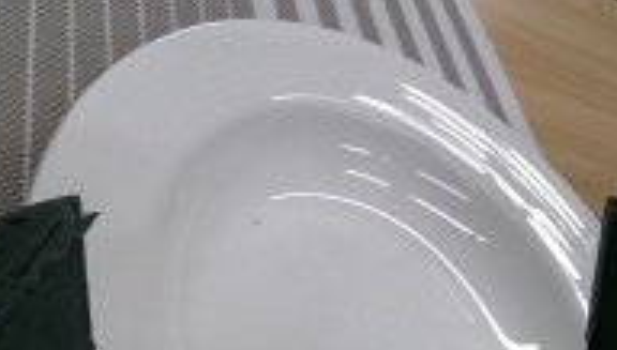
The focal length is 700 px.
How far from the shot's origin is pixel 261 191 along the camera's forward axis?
216 millimetres

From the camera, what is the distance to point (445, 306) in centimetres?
24.2

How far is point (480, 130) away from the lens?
25.7cm

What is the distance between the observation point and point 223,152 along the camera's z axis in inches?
7.82

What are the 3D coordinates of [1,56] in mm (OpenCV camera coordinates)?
(-93, -36, 208)

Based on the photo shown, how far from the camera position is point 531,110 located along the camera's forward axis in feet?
1.19

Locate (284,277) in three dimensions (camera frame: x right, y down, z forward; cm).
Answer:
(-0.8, 3.2, 21.3)

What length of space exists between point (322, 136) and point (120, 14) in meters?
0.09

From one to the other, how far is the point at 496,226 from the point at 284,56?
9.5 cm

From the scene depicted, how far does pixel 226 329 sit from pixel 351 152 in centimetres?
7.6

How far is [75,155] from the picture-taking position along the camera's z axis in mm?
157

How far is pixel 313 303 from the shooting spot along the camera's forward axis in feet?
0.70

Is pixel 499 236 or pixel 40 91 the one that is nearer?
pixel 40 91

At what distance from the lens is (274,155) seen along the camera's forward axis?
0.712ft

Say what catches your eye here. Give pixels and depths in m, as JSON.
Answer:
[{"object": "plate", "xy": [355, 345], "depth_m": 0.214}]

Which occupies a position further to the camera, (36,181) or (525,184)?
(525,184)

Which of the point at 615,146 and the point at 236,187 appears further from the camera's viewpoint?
the point at 615,146

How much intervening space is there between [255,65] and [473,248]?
101mm
